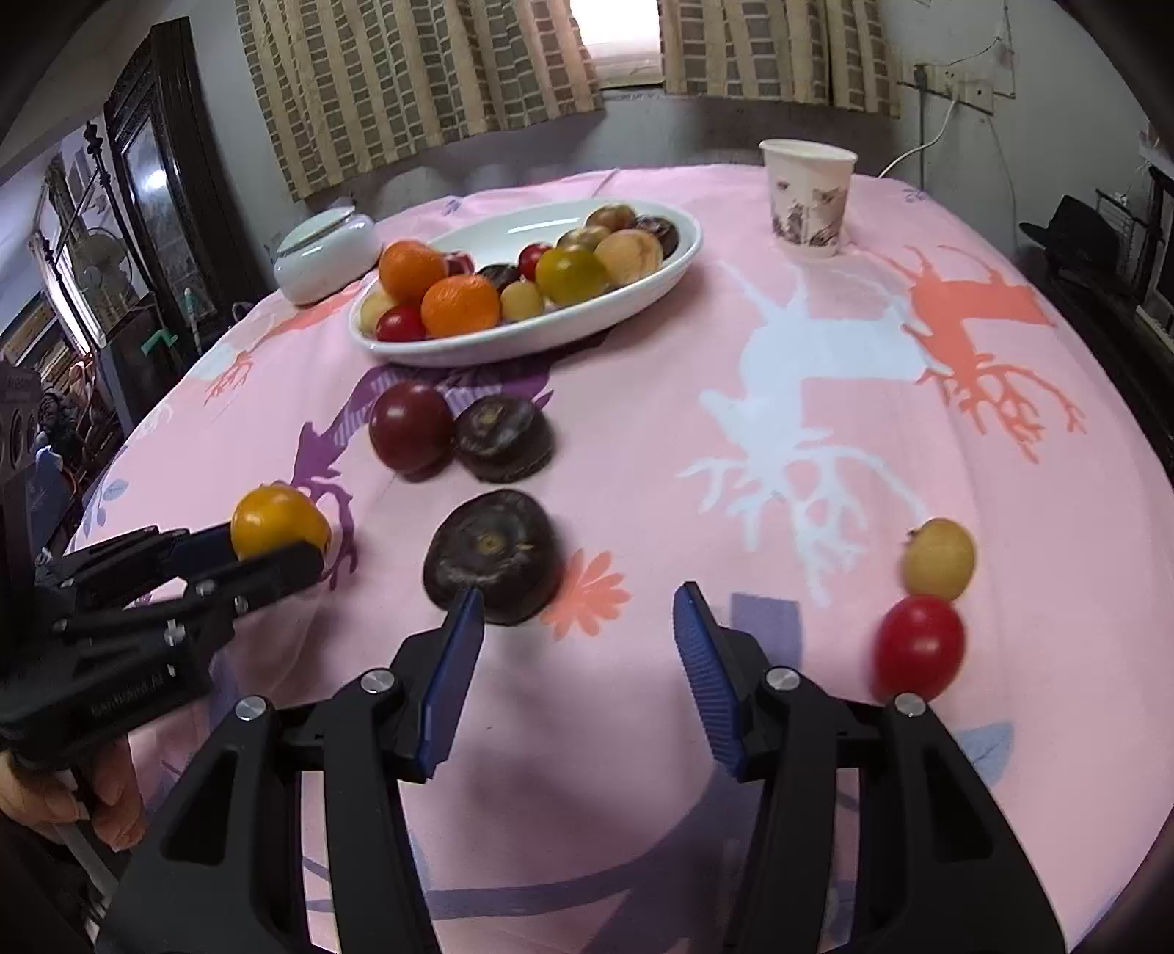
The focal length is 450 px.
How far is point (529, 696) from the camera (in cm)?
12.7
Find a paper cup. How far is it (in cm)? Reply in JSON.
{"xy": [808, 177], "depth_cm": 22.4}
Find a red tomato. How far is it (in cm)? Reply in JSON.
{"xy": [919, 650], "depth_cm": 8.9}
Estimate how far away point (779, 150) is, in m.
0.223
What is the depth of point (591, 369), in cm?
22.6
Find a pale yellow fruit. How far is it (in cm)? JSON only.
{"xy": [939, 558], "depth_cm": 10.5}
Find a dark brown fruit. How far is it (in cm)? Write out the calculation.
Position in the image: (495, 544)
Edge pixels: (434, 536), (561, 573)
Size in pixels = √((561 - 434)² + (573 - 536)²) = 132 px
True size ≈ 4.6 cm
Depth = focal length × true size / size in pixels = 450 × 4.6 / 132 = 15.7 cm
